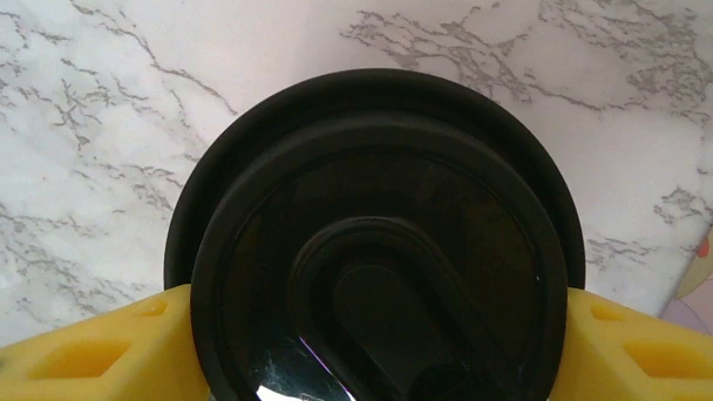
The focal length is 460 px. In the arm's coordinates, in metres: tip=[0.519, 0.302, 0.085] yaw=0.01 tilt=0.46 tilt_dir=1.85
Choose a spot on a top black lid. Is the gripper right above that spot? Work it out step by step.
Top black lid: pixel (375, 263)
Where the gripper would land: (378, 315)
Error right in the image ≈ 0.001 m
Error up in the image ≈ 0.015 m
Image right, in the arm's axes = (cos(yaw), sin(yaw)) = (cos(0.01), sin(0.01)) = (1.000, 0.010)
Image up, in the arm's axes = (-sin(yaw), cos(yaw)) = (-0.010, 1.000)
Move = error right · image right + error up · image up = 0.001 · (1.000, 0.010) + 0.015 · (-0.010, 1.000) = (0.001, 0.015) m
Goal = tip + move = (0.519, 0.302) + (0.001, 0.015) = (0.520, 0.317) m
Distance to move = √(0.001² + 0.015²) = 0.015 m
Lined up (within 0.02 m)? 0.015 < 0.02, so yes
